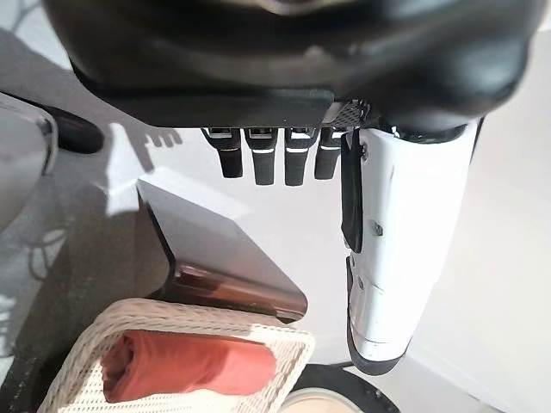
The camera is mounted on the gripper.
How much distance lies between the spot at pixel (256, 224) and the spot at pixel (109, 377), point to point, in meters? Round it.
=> 0.56 meters.
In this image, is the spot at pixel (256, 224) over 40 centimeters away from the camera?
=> Yes.
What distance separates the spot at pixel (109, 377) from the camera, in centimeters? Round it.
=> 29 centimeters.
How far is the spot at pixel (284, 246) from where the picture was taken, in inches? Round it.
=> 35 inches.
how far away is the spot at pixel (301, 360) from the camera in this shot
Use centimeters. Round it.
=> 41 centimeters.
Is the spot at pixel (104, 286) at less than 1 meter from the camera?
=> Yes.
